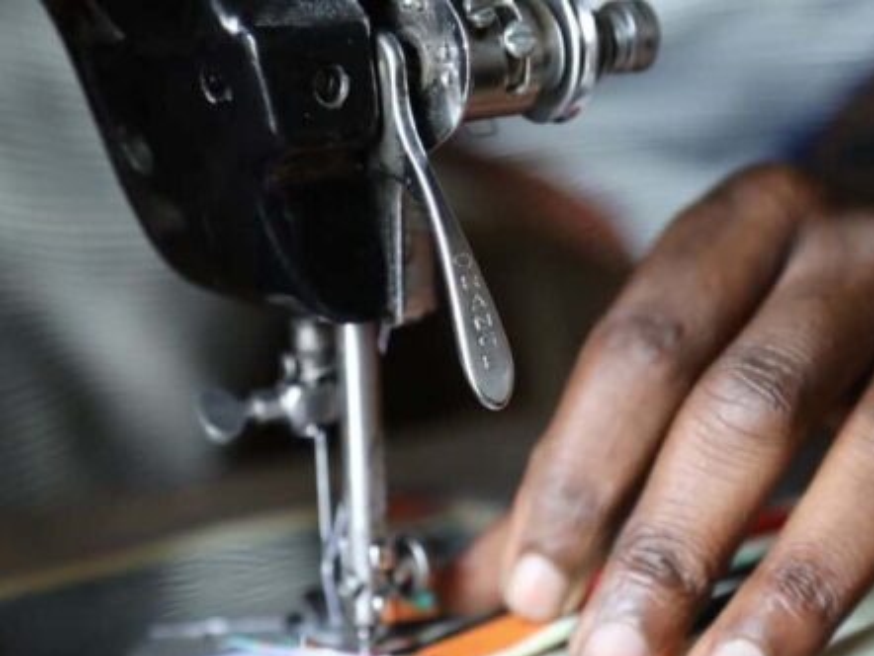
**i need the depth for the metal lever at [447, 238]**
Seen from the camera, the metal lever at [447, 238] lies at a depth of 41.0cm.

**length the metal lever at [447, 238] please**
End to end, the metal lever at [447, 238] spans about 6.1cm.

